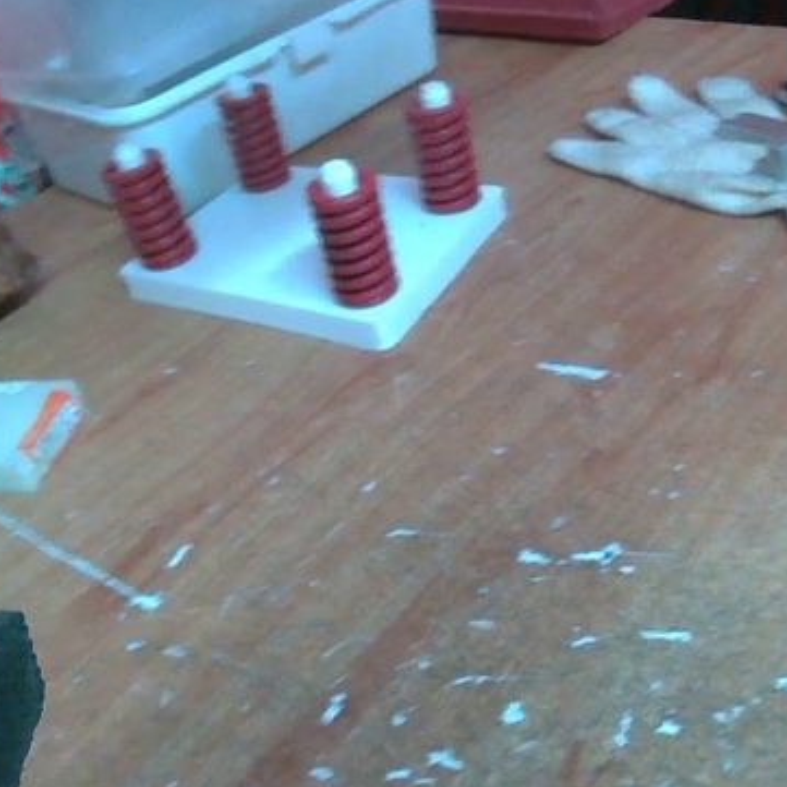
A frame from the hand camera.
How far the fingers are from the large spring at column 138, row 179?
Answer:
34.4 cm
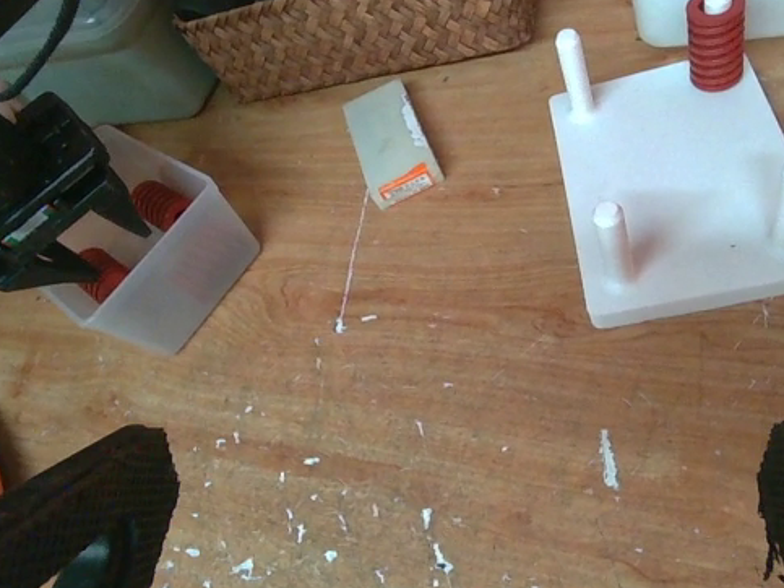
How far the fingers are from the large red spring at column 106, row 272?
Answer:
40.5 cm
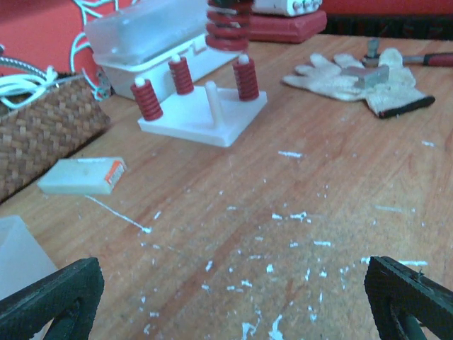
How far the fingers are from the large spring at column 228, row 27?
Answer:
14.4 cm
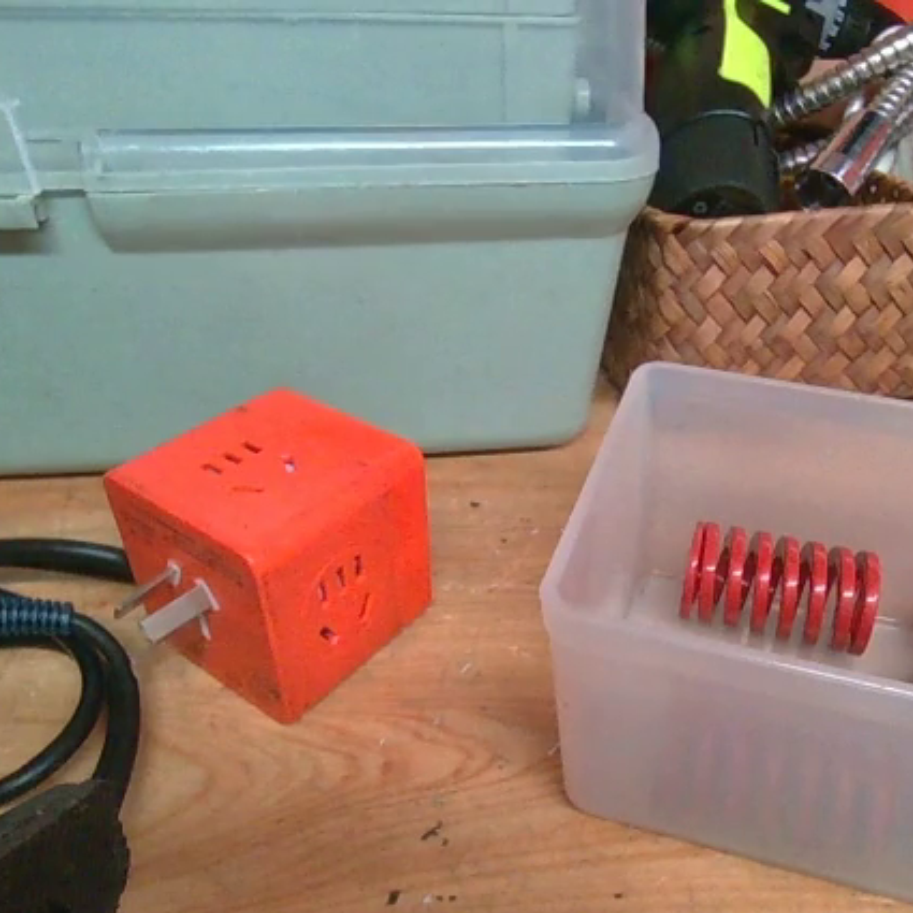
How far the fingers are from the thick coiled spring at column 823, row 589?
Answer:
15.4 cm
